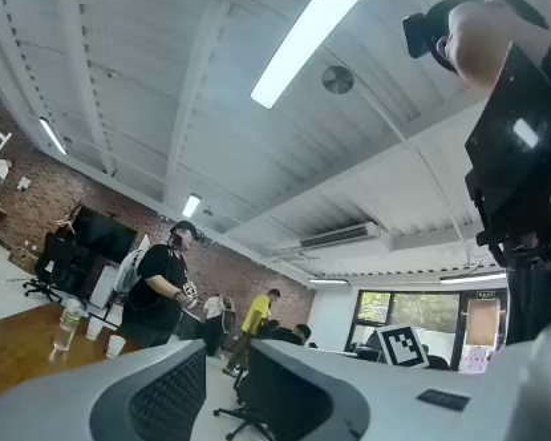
<question>From the camera's point of view, is point (295, 153) or point (100, 197) farther away?</question>
<answer>point (100, 197)</answer>
<question>Which is nearer to the camera, would you say: point (283, 262) or point (272, 233)?</question>
<answer>point (272, 233)</answer>
<question>Figure out whether point (171, 60) or point (286, 152) is nearer the camera.</question>
<answer>point (171, 60)</answer>
<question>Point (283, 262) from point (286, 152), distance? I need it in m.</question>
<answer>3.90</answer>
<question>Camera-to-point (259, 254) range? I need it in m.</question>
<answer>5.60</answer>
<question>In the actual world, point (295, 153) is how far from point (272, 233)? I need it in m.</question>
<answer>2.51</answer>
